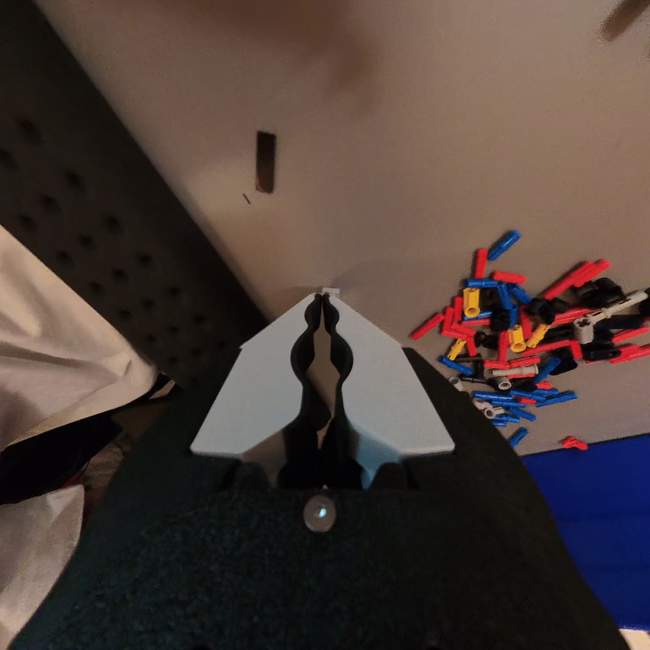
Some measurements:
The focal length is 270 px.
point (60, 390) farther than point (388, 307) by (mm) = 79
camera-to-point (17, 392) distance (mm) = 224
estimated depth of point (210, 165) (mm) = 133
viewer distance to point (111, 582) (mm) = 42
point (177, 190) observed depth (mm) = 143
